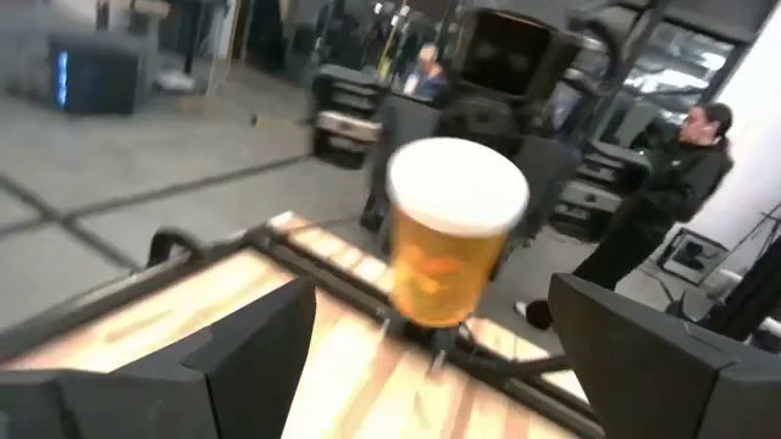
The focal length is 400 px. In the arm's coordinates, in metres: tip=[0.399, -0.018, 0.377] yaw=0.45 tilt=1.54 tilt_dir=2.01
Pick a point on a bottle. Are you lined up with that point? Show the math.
Bottle: pixel (450, 232)
Going straight down, the gripper lands: below the image
Gap right in the image: about 0.003 m
Gap up in the image: about 0.017 m
Image right, in the arm's axes = (cos(yaw), sin(yaw)) = (cos(0.45), sin(0.45)) = (0.900, 0.435)
Image up, in the arm's axes = (-sin(yaw), cos(yaw)) = (-0.435, 0.900)
Move = gap right * image right + gap up * image up = 0.003 * (0.900, 0.435) + 0.017 * (-0.435, 0.900) = (-0.005, 0.017) m
Goal = tip + move = (0.399, -0.018) + (-0.005, 0.017) = (0.394, -0.001) m
Length of the move = sqrt((-0.005)^2 + 0.017^2) = 0.018 m
Lined up (within 0.02 m)? 0.018 < 0.02, so yes
